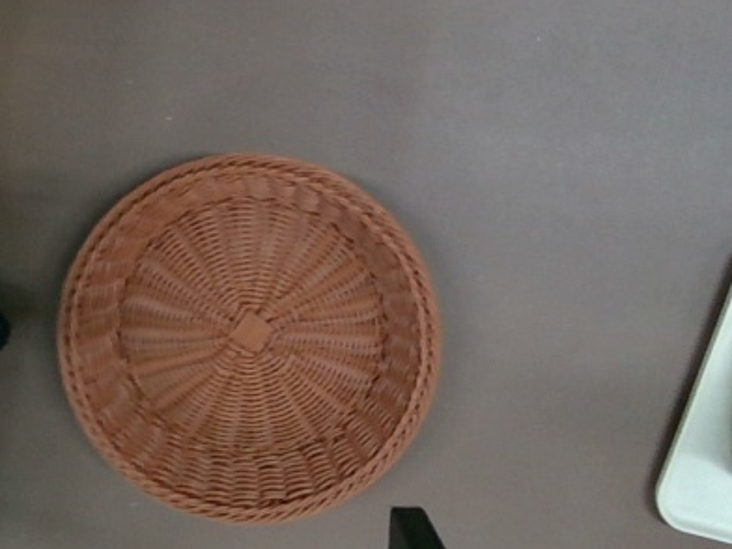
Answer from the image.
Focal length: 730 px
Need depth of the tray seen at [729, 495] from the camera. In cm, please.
67.1 cm

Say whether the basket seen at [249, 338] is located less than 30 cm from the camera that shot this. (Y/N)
N

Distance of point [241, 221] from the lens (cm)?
56.4 cm

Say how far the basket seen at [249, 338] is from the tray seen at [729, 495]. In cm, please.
43.5 cm

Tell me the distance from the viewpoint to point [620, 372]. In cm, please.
64.2 cm

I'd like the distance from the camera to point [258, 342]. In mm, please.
588 mm

